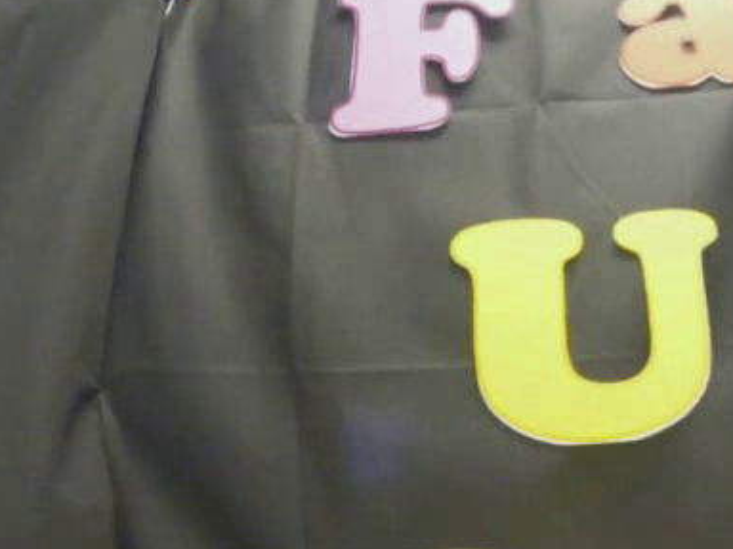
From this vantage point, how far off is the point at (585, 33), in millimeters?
873 millimeters

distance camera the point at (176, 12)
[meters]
1.112 meters

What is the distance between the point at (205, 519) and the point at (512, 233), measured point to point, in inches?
24.5 inches

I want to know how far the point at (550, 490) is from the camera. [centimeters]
68.0 centimeters

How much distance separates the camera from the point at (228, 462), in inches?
31.0 inches

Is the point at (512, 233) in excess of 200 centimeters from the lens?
nope

